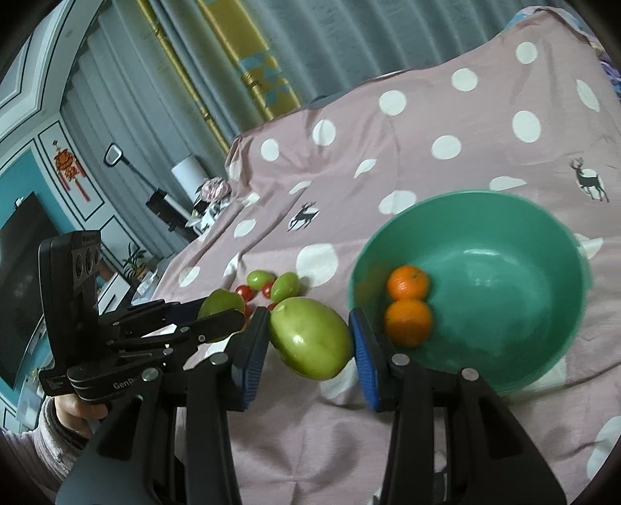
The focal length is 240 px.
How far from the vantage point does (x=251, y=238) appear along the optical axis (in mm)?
538

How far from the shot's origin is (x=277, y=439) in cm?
17.0

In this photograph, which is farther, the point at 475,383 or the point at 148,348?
the point at 148,348

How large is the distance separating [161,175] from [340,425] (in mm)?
1830

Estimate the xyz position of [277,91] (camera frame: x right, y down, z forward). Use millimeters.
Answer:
(-159, -748, 902)

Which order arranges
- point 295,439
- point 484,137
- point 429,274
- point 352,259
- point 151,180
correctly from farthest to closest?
point 151,180 → point 484,137 → point 352,259 → point 429,274 → point 295,439

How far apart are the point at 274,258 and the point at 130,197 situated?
84.14 inches

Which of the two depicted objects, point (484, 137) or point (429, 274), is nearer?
point (429, 274)

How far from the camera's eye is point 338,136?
56.7 centimetres

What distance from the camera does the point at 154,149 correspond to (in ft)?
4.183

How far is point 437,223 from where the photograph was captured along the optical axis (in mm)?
235

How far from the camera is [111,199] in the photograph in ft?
5.803

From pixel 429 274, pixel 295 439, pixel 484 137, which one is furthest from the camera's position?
pixel 484 137

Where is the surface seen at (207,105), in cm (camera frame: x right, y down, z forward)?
(-52.5, -74.4, 94.4)

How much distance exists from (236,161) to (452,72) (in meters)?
0.694

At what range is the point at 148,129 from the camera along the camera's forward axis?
1.164m

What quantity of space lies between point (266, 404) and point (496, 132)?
23.79 inches

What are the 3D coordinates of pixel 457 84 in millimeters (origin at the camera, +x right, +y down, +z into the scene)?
(332, -389, 364)

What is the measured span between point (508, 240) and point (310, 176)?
55.2 centimetres

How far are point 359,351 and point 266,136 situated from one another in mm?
722

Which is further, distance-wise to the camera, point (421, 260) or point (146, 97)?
point (146, 97)

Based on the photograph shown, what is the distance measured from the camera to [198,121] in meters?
1.108

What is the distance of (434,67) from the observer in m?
0.391
